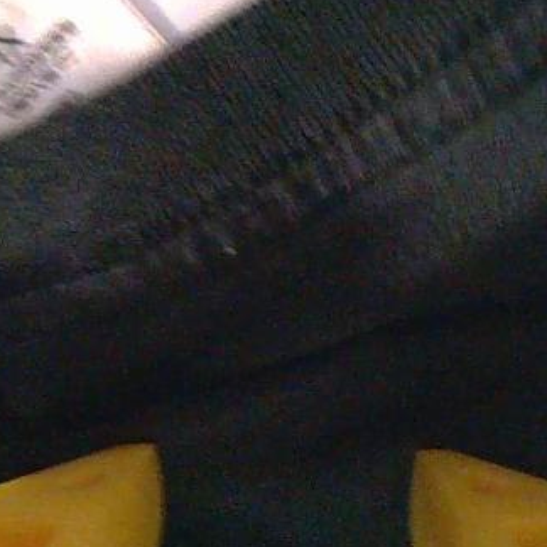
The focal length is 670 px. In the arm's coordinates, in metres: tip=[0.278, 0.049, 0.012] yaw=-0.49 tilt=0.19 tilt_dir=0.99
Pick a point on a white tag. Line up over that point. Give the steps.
White tag: at (17, 48)
Spot straight below the gripper: (285, 475)
Gap right in the picture: about -0.033 m
Gap up in the picture: about 0.058 m
Picture right, in the arm's axes = (cos(yaw), sin(yaw)) = (cos(-0.49), sin(-0.49)) = (0.882, -0.471)
Picture up, in the arm's axes = (-sin(yaw), cos(yaw)) = (0.471, 0.882)
Move = gap right * picture right + gap up * picture up = -0.033 * (0.882, -0.471) + 0.058 * (0.471, 0.882) = (-0.002, 0.067) m
Goal = tip + move = (0.278, 0.049) + (-0.002, 0.067) = (0.276, 0.116) m
Length of the move = sqrt((-0.002)^2 + 0.067^2) = 0.067 m
Lined up before moving (within 0.02 m)? 0.067 >= 0.02, so no
